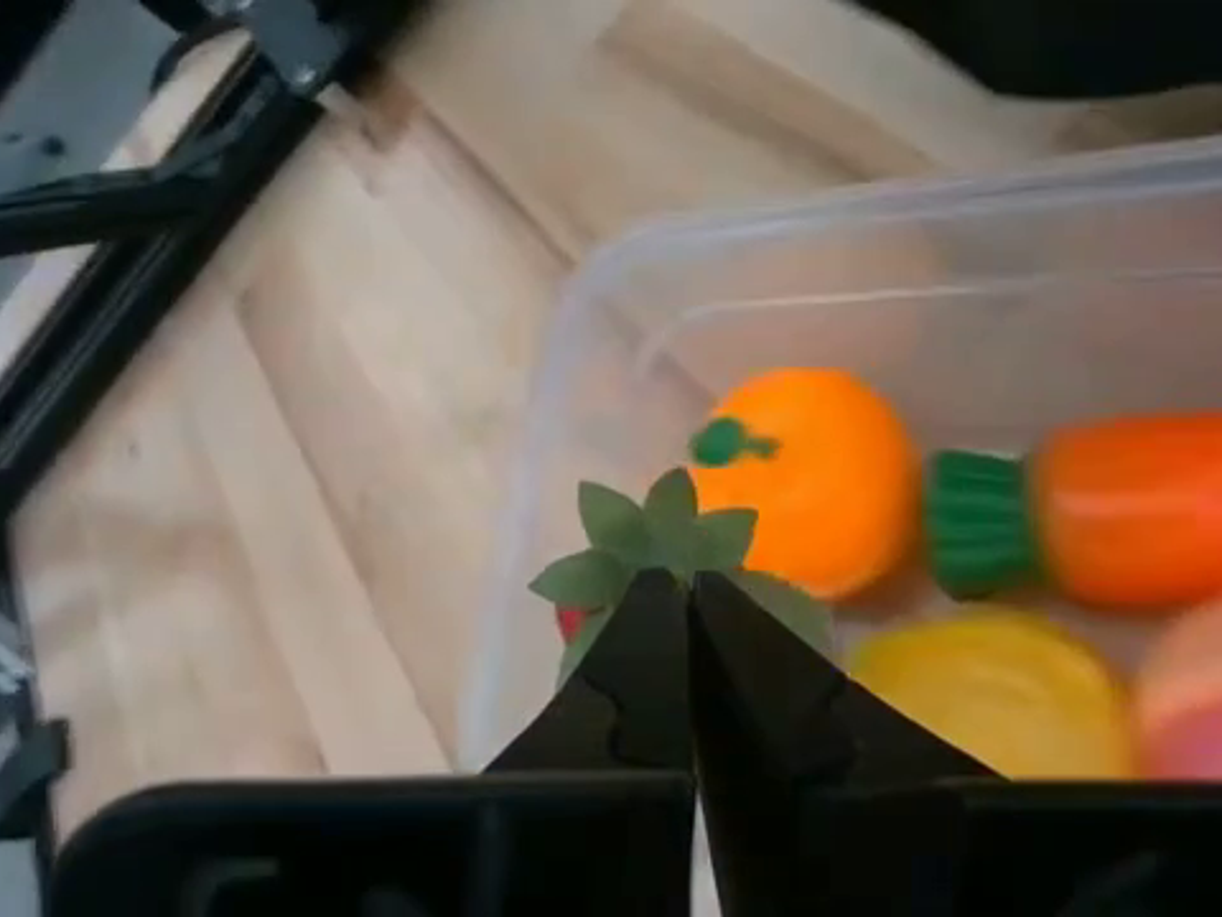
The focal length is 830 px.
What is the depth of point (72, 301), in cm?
45.6
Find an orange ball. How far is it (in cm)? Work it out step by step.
Position in the image: (805, 449)
Endpoints: (738, 389), (887, 570)
Span in pixels = sqrt((887 - 738)^2 + (570 - 389)^2) = 234 px
Physical span ≈ 5.1 cm
Distance from the camera = focal length * physical span / span in pixels = 830 * 5.1 / 234 = 18.1 cm
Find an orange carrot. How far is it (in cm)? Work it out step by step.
Position in the image: (1182, 508)
Endpoints: (1181, 415), (1188, 598)
Span in pixels = sqrt((1188 - 1181)^2 + (598 - 415)^2) = 183 px
Physical span ≈ 3.4 cm
Distance from the camera = focal length * physical span / span in pixels = 830 * 3.4 / 183 = 15.4 cm
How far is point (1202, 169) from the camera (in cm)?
11.4
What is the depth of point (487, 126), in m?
0.35
